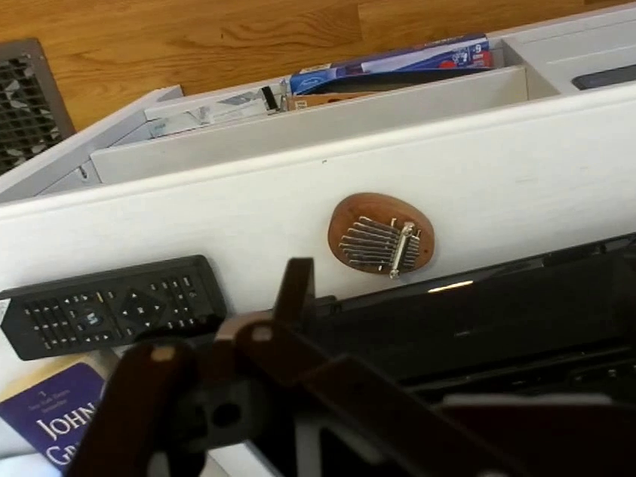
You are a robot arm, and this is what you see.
<question>Drawing a vertical line through the speaker bar, how many of the remote and the speaker bar lie strictly to its left in the picture: one or none?</question>
<answer>one</answer>
<question>If this photo were flipped left to right, would the speaker bar appear to the left or right of the remote?</question>
<answer>left</answer>
